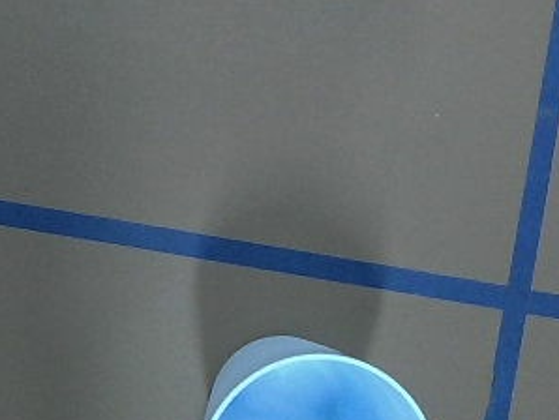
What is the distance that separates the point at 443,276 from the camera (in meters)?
0.368

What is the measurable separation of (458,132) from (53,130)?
166mm

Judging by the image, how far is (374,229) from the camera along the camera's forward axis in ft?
1.189

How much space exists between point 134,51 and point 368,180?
10.9cm

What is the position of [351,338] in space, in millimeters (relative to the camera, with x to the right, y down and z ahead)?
(29, 52, 365)

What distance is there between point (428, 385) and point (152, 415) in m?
0.114

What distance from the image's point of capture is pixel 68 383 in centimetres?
34.9

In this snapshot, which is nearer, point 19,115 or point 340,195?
point 19,115

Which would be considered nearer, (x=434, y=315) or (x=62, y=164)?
(x=62, y=164)

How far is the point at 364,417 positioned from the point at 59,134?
162mm

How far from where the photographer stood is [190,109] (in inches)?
13.66

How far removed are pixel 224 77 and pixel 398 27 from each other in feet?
0.246

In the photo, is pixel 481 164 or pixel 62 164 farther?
pixel 481 164

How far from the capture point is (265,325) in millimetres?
359

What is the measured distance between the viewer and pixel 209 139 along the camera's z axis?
1.146ft

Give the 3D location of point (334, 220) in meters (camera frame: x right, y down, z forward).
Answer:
(0.022, 0.004, 0.360)

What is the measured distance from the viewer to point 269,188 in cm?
35.5

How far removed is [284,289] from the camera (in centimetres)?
35.9

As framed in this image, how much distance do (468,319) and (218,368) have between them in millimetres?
105

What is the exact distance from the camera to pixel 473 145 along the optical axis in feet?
1.199

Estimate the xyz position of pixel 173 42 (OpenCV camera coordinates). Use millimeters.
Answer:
(-43, -68, 344)
